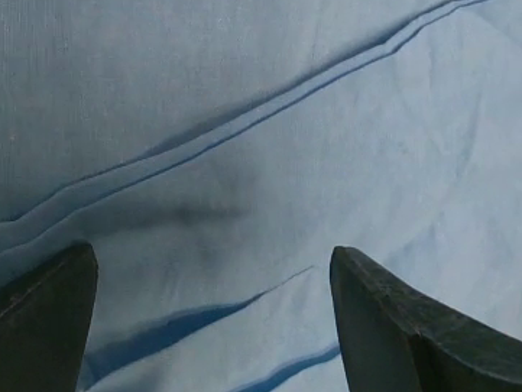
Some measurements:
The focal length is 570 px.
Should the TCP slide left or right to align with the blue cloth @ 6,19?

Left

Along the approach direction, how far must the gripper still advance to reach the blue cloth @ 6,19 (cm)?

Roughly 1.7 centimetres

